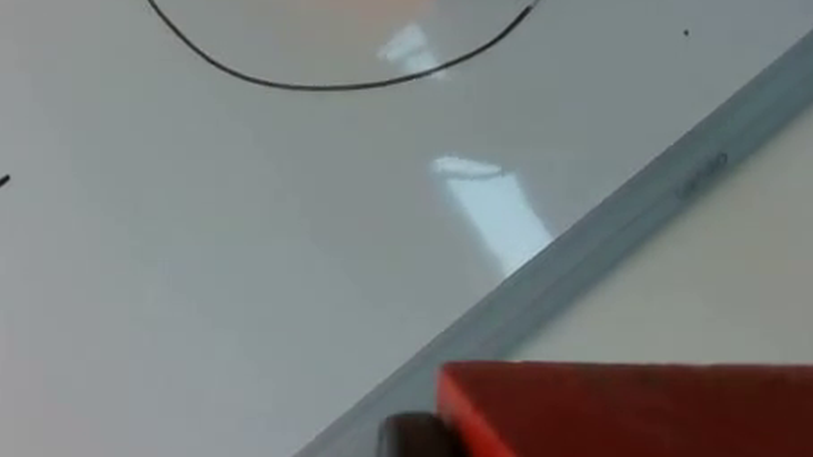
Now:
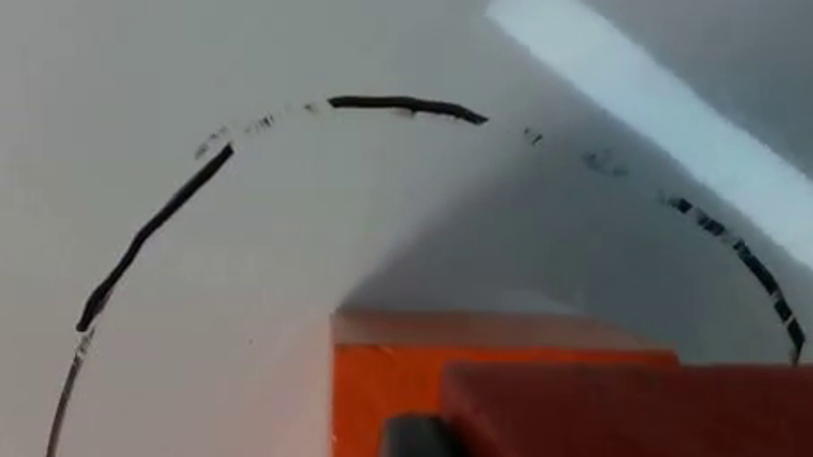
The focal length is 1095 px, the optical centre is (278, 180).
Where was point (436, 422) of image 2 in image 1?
on the gripper
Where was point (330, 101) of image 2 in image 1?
out of view
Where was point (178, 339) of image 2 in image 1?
out of view
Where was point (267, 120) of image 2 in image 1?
out of view
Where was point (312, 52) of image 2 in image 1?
out of view
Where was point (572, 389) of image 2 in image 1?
on the gripper
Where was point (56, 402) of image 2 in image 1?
out of view
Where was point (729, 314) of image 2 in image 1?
out of view
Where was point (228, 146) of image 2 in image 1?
out of view
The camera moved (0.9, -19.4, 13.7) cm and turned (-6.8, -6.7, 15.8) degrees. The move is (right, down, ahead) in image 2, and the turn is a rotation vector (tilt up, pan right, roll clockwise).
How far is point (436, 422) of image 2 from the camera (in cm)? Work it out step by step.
Same point in image 1: it moves with the camera, so can't triangulate
Depth ≈ 11.2 cm
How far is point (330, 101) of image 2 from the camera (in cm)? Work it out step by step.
Same point in image 1: out of view, so can't triangulate
Depth ≈ 21.0 cm
